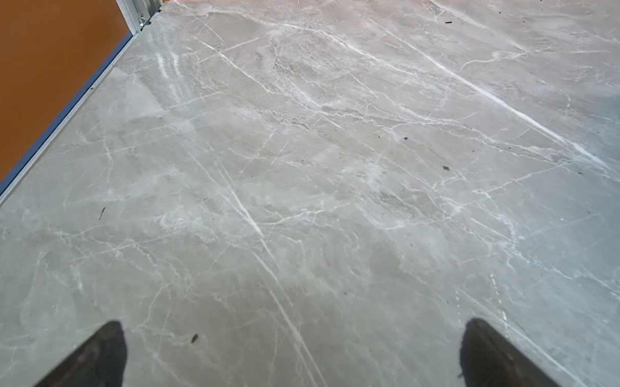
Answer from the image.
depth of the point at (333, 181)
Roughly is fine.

0.23 m

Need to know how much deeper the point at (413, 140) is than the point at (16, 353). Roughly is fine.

0.06 m

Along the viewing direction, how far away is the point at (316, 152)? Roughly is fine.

0.25 m

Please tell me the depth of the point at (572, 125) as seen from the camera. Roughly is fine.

0.24 m

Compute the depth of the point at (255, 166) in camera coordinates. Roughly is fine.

0.24 m

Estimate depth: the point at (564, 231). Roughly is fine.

0.20 m

